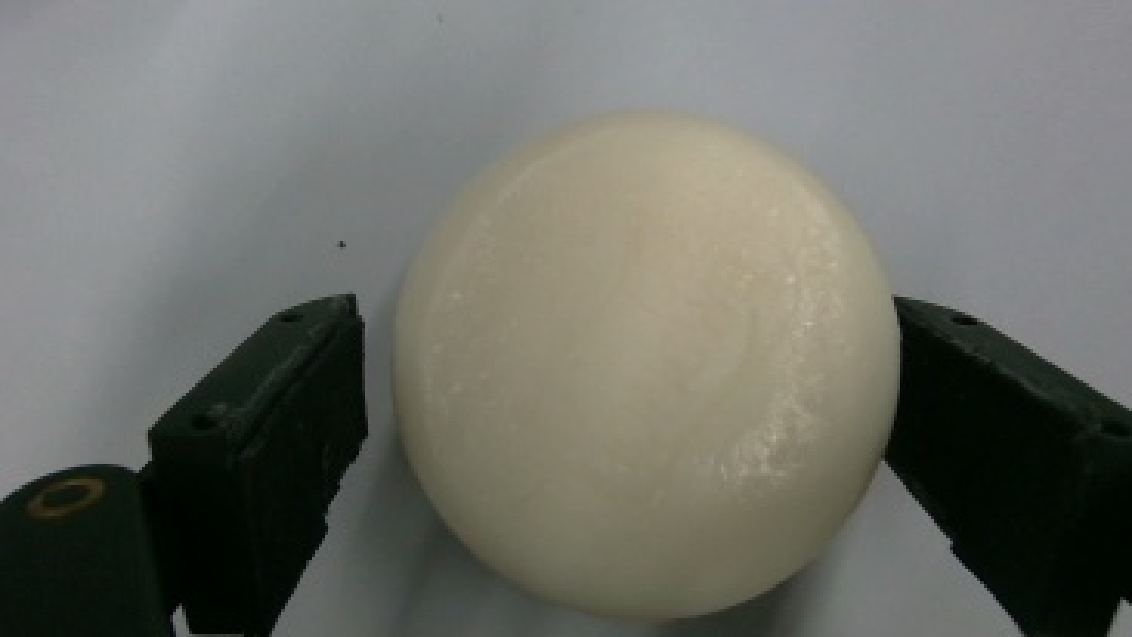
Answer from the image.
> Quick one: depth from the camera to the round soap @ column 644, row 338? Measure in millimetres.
80 millimetres
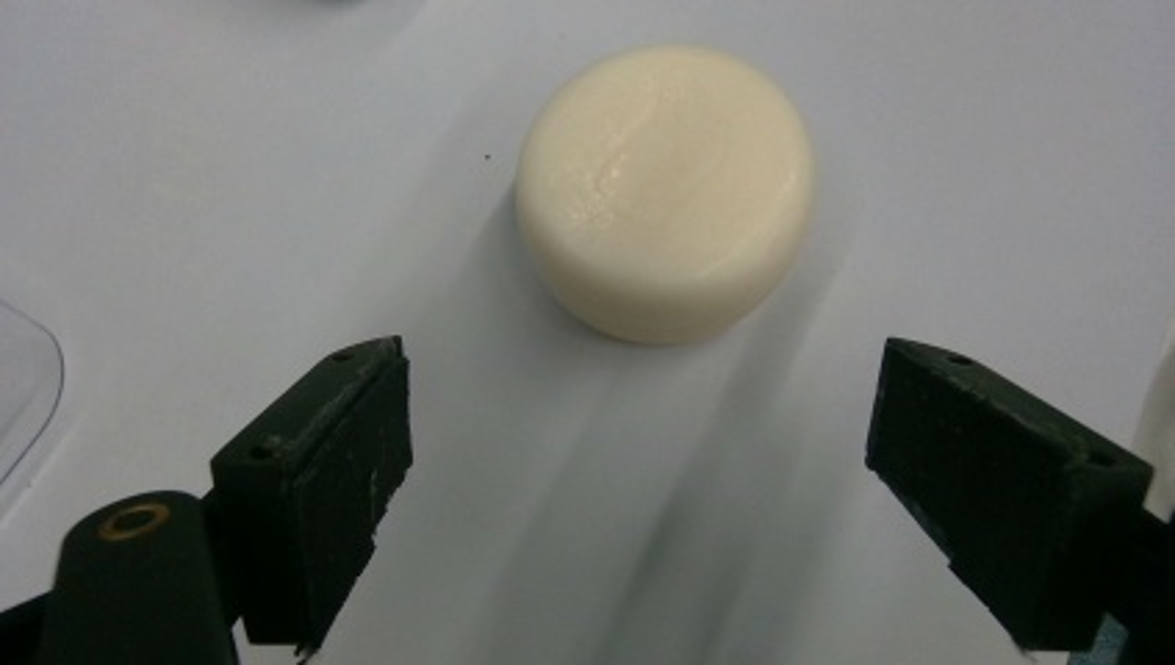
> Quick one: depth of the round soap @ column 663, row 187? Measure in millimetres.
123 millimetres
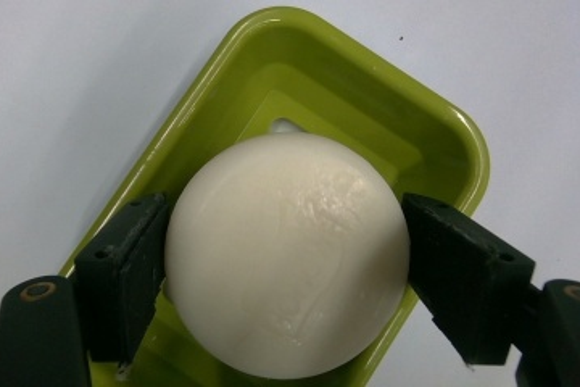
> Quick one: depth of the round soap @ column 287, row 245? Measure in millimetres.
76 millimetres
